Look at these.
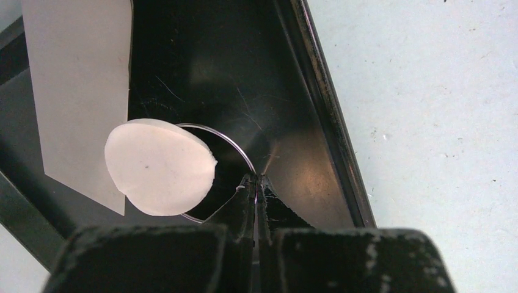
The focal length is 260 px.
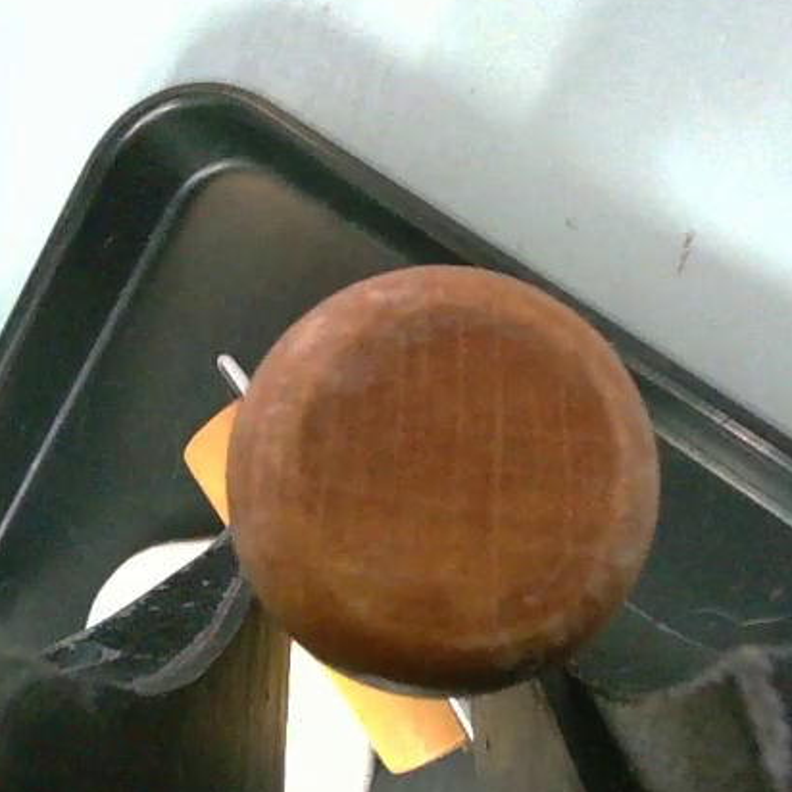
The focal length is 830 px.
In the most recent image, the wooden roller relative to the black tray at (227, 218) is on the right.
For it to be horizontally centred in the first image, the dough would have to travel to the right.
